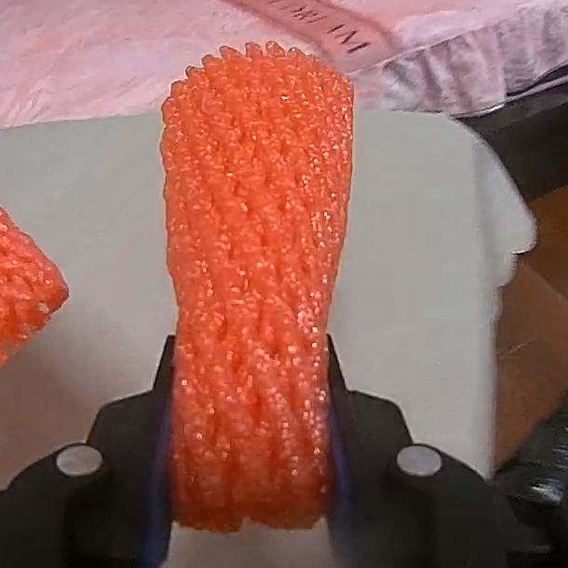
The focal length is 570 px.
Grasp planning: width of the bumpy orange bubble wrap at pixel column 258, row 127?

3.0 cm

